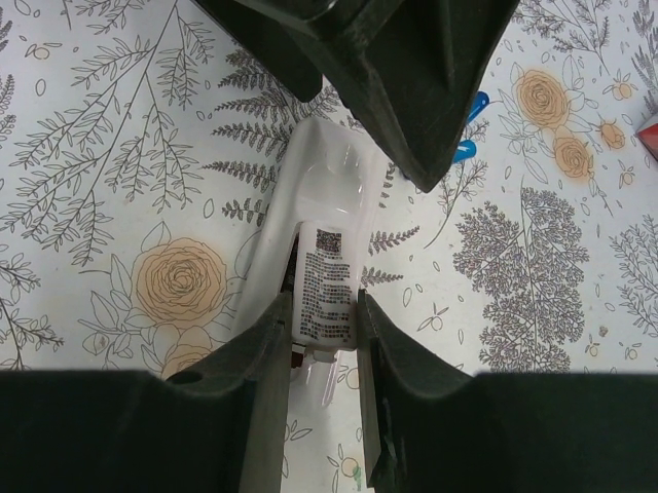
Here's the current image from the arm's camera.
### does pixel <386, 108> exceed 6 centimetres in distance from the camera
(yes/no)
Yes.

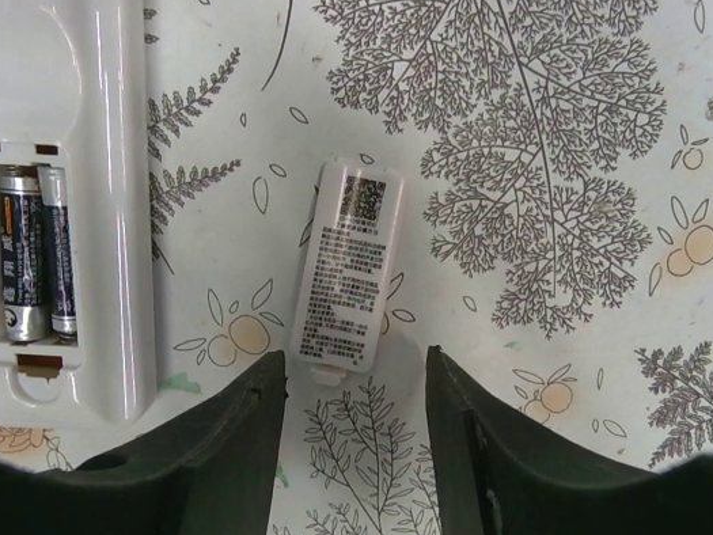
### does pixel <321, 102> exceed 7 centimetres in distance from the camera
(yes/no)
Yes.

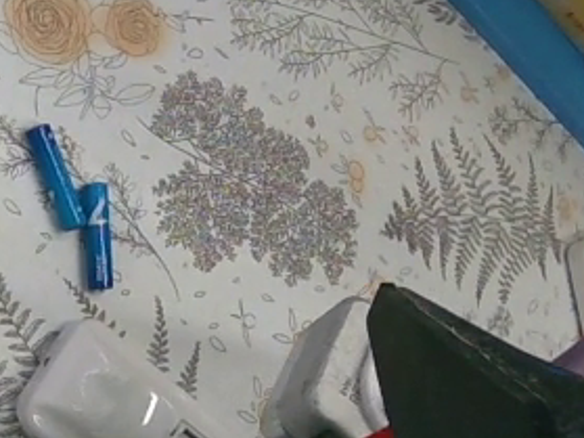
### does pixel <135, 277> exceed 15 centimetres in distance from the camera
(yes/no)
Yes.

